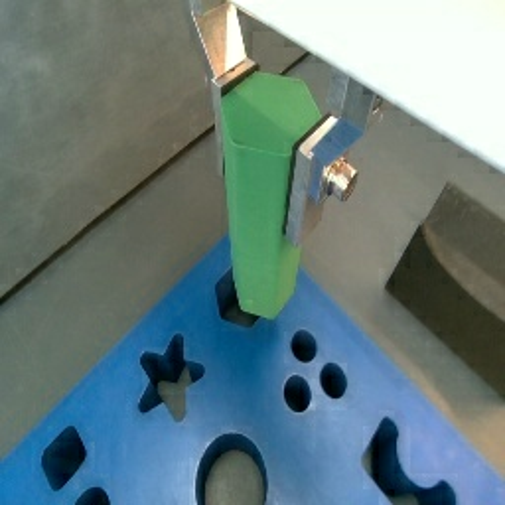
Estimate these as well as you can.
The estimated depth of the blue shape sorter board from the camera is 20.3 cm.
